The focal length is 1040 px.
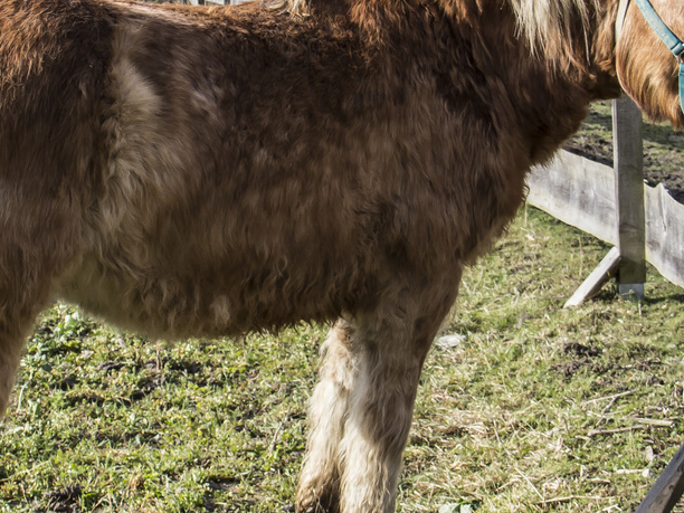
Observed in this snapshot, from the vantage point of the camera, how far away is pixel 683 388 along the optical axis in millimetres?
5192

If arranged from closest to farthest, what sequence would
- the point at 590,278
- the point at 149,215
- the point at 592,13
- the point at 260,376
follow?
1. the point at 149,215
2. the point at 592,13
3. the point at 260,376
4. the point at 590,278

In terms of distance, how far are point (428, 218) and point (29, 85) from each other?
1365mm

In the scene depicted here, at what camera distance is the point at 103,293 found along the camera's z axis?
10.6 ft

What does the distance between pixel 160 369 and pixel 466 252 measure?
2.37 metres

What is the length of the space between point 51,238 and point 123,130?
382 mm

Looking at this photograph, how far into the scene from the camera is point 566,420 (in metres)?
4.89

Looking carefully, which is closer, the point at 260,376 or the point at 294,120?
the point at 294,120

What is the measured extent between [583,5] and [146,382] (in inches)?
116

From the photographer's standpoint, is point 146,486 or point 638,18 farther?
point 146,486

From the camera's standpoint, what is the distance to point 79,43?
9.98ft

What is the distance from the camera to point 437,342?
233 inches

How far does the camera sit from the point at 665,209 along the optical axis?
636 centimetres

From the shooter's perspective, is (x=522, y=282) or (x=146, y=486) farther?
(x=522, y=282)

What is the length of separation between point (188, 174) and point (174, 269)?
316mm

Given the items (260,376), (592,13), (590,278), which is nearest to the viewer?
(592,13)

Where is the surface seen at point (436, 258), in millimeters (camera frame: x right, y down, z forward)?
(315, 6, 3551)

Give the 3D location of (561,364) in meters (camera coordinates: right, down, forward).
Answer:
(1.14, 0.56, 5.54)

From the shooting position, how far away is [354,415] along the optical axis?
12.1 ft

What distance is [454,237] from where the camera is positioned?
3.57m

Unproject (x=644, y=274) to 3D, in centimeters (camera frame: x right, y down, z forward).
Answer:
(191, 11, 677)

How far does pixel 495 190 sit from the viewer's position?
3.66 m

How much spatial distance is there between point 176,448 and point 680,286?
3.47 meters
